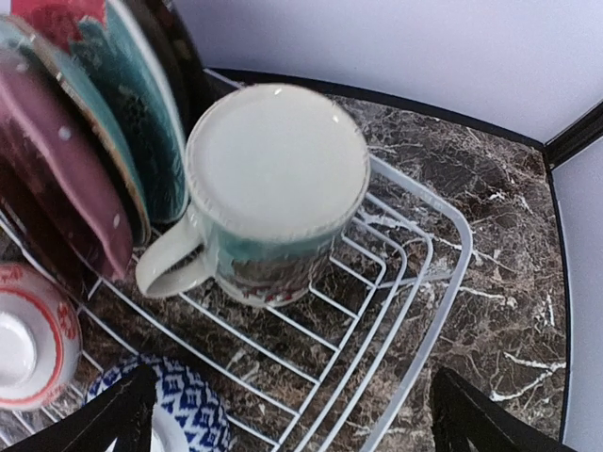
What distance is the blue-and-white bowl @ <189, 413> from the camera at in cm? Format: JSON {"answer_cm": 17.2}
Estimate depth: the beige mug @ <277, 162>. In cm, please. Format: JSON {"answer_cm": 12.2}
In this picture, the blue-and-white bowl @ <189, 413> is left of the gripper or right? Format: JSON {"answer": "left"}
